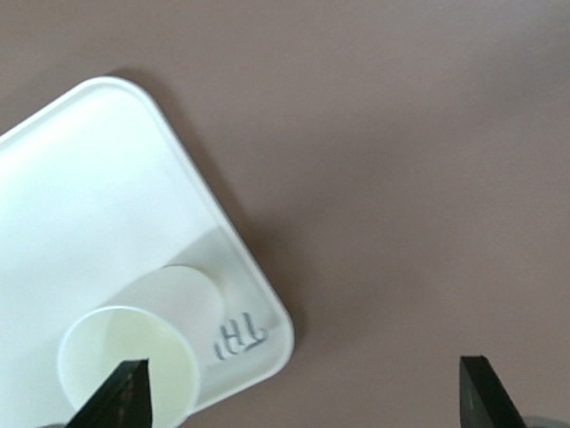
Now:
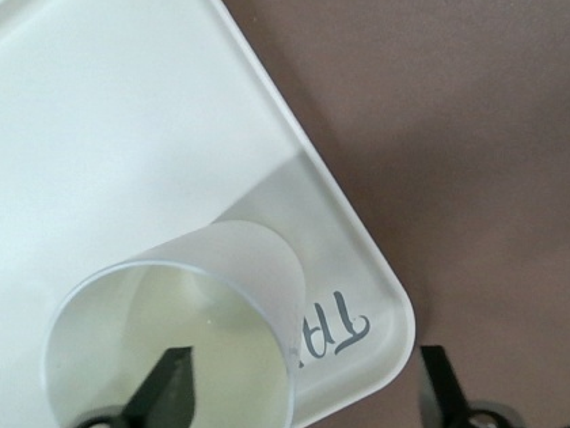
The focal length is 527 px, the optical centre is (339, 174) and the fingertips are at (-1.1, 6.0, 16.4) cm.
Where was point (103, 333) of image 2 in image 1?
[93, 343]
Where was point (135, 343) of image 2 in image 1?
[111, 344]
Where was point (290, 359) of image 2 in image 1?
[198, 360]
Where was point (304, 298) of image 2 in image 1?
[223, 315]
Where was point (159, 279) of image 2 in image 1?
[123, 313]
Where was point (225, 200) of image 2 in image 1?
[172, 252]
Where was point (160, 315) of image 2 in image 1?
[125, 332]
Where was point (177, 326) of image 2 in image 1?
[136, 338]
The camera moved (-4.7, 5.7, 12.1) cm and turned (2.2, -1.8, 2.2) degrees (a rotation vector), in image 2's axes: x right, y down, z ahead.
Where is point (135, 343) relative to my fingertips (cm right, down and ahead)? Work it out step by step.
Match in image 1: (111, 344)
Lens distortion: small
Without the rotation = (111, 344) rotated by (-2.2, 1.8, -2.2) degrees = (135, 373)
Shift in y = 373 − 343 = 30 px
Pixels from centre = 373 − 174 = 199 px
Depth = (focal length × move down − pixels from centre × move ahead) / shift = (527 × 5.7 − 199 × 12.1) / 30 = (3003.9 − 2407.9) / 30 = 596 / 30 = 19.9 cm
Right of the camera = (x − centre x) × depth / focal length = (135 − 339) × 19.9 / 527 = -7.7 cm
Down from the camera = (y − centre y) × depth / focal length = (343 − 174) × 19.9 / 527 = 6.4 cm
From the fingertips = (right, down, depth) − fingertips = (-7.7, 6.4, 19.9) − (-1.1, 6.0, 16.4) = (-6.6, 0.4, 3.5) cm
Between the fingers? no
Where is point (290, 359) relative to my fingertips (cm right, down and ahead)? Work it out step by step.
Match in image 1: (198, 360)
Lens distortion: small
Without the rotation = (198, 360) rotated by (-2.2, 1.8, -2.2) degrees = (221, 387)
Shift in x = 221 − 290 = -69 px
Pixels from centre = 221 − 339 = -118 px
Depth = (focal length × move right − pixels from centre × move ahead) / shift = (527 × (-4.7) − (-118) × 12.1) / (-69) = (-2476.9 − (-1427.8)) / (-69) = -1049.1 / (-69) = 15.2 cm
Right of the camera = (x − centre x) × depth / focal length = (290 − 339) × 15.2 / 527 = -1.4 cm
Down from the camera = (y − centre y) × depth / focal length = (359 − 174) × 15.2 / 527 = 5.3 cm
From the fingertips = (right, down, depth) − fingertips = (-1.4, 5.3, 15.2) − (-1.1, 6.0, 16.4) = (-0.3, -0.7, -1.2) cm
Between the fingers? yes
